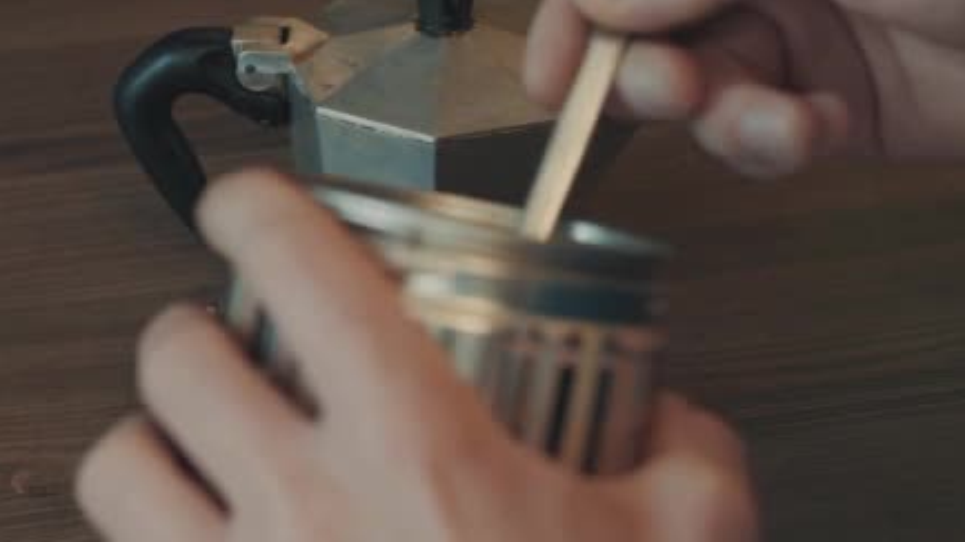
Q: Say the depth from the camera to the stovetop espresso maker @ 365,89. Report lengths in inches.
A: The camera is 27.1 inches from the stovetop espresso maker @ 365,89.
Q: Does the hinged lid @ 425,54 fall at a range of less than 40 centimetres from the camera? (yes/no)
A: no
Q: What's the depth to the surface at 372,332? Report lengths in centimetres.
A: The depth is 51.7 centimetres.
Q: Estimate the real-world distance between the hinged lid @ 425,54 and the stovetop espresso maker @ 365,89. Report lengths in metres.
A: ~0.023 metres
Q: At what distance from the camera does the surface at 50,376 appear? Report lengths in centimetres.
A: I'd say 69.9 centimetres.
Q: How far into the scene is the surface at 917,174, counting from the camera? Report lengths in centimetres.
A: Around 77.3 centimetres.
